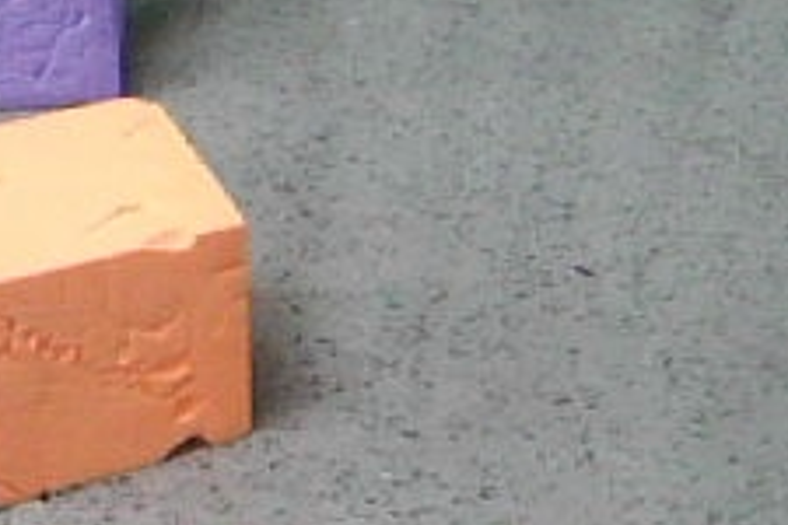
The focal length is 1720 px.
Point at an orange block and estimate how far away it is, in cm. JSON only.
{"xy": [75, 239], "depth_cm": 35.1}
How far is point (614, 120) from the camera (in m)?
0.489
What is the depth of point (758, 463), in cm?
37.7
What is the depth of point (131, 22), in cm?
54.5
